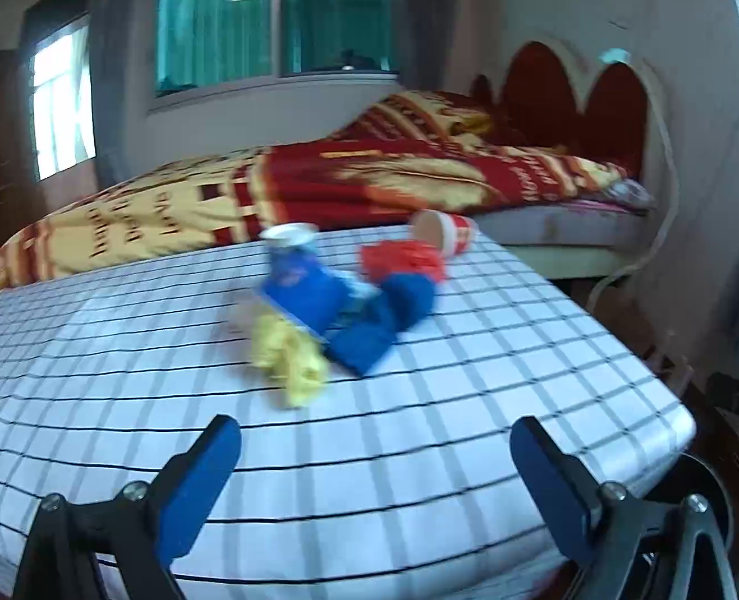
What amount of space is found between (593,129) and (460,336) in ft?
3.738

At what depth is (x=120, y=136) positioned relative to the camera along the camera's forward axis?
1531 millimetres

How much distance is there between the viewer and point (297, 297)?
25.7 centimetres

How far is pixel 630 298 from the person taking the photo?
36.16 inches

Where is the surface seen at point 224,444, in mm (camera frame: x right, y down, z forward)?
(-46, 45, 94)

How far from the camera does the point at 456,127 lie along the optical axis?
4.260ft

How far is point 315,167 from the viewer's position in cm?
65.6

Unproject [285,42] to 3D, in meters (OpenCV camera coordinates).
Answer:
(-0.505, -1.587, 1.616)

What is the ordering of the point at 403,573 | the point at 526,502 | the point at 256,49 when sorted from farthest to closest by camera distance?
the point at 256,49, the point at 526,502, the point at 403,573

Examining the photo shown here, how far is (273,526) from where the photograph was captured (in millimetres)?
155

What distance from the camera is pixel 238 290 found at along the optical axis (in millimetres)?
412

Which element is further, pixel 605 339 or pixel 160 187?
pixel 160 187

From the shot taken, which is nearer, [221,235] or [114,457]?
[114,457]

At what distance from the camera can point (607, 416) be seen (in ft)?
0.666

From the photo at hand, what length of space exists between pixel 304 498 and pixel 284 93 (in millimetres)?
2097

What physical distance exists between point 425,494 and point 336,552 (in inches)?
2.39

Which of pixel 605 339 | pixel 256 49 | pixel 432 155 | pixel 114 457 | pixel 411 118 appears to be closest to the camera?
pixel 114 457

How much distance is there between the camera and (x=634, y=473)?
16.0cm

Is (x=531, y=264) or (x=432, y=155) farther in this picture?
(x=432, y=155)

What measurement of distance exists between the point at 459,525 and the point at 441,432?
0.069 m

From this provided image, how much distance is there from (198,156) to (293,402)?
2025 mm

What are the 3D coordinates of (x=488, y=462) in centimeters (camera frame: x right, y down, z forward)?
(7.4, 10.0, 18.7)

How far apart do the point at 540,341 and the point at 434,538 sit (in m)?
0.211
